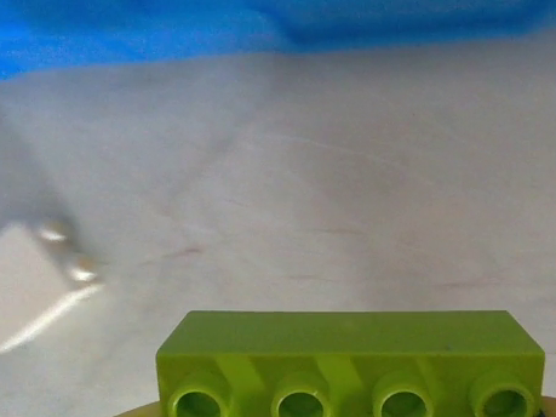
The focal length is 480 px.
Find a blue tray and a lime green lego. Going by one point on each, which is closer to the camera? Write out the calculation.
Blue tray: pixel (40, 11), depth ≈ 10.8 cm
Lime green lego: pixel (301, 416), depth ≈ 7.7 cm
Compare the depths: 7.7 < 10.8
Closer: lime green lego
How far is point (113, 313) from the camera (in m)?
0.178
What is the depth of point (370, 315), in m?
0.091
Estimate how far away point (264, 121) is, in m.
0.166
